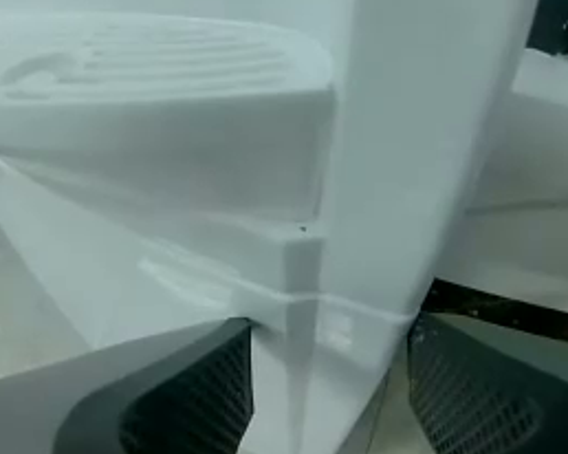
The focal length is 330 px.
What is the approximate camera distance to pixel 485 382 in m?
0.078

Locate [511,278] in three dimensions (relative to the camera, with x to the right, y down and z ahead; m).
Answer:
(0.306, 0.084, 0.402)

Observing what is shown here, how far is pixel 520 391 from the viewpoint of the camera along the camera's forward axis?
0.217ft

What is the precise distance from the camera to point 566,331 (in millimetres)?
416

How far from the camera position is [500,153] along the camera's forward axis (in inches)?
11.98

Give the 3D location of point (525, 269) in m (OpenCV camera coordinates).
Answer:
(0.315, 0.071, 0.384)

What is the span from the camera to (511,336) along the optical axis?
0.081 metres

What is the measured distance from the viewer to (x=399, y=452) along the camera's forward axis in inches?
15.69

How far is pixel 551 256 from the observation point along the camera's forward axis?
0.355m

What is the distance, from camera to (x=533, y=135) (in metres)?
0.276

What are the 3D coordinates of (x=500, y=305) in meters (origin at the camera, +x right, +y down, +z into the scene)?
(0.315, 0.130, 0.443)

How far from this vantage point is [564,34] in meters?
0.373
